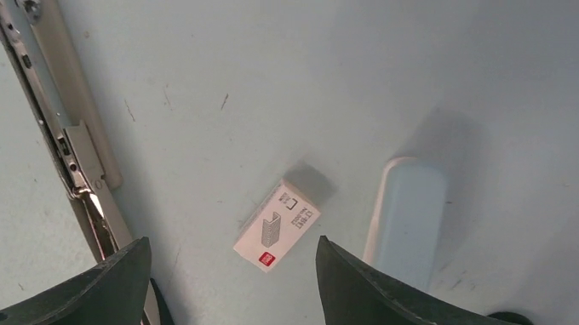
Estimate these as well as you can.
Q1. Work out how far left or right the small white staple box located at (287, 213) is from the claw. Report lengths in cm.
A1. right: 3.3

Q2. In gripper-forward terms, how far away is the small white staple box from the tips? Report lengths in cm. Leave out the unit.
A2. 5.7

